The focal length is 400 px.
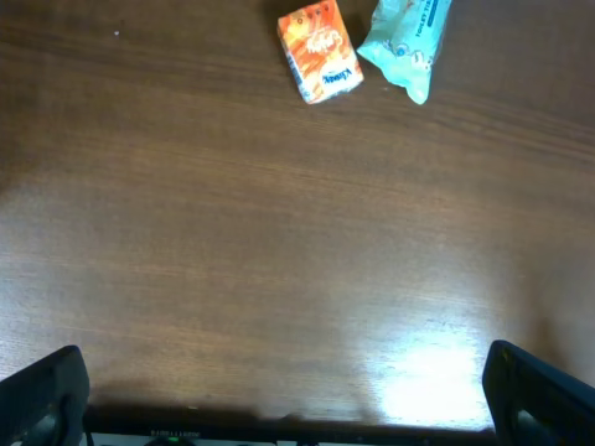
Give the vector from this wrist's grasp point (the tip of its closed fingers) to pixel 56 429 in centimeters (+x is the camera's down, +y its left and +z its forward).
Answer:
(1.0, 4.8, -1.2)

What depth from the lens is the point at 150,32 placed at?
13.52 inches

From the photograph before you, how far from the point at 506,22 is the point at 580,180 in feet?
0.61

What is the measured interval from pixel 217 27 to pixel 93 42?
10.6 centimetres

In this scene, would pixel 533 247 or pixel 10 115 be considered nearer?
pixel 10 115

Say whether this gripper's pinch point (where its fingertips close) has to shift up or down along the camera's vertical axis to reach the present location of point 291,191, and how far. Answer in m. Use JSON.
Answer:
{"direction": "up", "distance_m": 0.064}

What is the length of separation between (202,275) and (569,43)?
0.44 m

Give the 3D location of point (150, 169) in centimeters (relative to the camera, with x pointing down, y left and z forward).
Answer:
(-4.8, 13.2, 35.8)

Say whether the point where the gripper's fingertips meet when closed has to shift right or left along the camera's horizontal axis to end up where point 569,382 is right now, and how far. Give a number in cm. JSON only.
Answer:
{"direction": "right", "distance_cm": 5.4}

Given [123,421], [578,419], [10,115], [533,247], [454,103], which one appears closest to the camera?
[578,419]

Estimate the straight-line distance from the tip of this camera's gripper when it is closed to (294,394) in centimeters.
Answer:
34.5

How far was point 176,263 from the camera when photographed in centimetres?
37.2

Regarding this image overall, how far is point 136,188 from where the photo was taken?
1.174 feet

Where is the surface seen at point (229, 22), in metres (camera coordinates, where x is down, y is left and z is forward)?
(-0.177, 0.060, 0.354)

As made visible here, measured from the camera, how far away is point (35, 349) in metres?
0.36

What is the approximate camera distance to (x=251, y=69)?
14.26 inches

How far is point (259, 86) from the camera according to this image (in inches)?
14.39

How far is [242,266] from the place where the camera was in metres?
0.38

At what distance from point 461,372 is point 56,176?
450mm

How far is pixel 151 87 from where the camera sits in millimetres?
349

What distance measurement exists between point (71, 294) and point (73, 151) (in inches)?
5.04

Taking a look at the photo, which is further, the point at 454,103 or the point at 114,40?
the point at 454,103

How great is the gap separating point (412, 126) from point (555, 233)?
0.20 metres

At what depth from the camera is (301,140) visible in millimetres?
379

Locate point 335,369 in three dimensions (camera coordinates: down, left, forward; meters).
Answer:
(0.151, -0.038, 0.414)

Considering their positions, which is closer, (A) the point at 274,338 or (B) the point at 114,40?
(B) the point at 114,40

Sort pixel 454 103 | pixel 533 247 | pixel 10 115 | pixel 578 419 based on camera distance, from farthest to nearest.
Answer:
pixel 533 247 → pixel 454 103 → pixel 10 115 → pixel 578 419
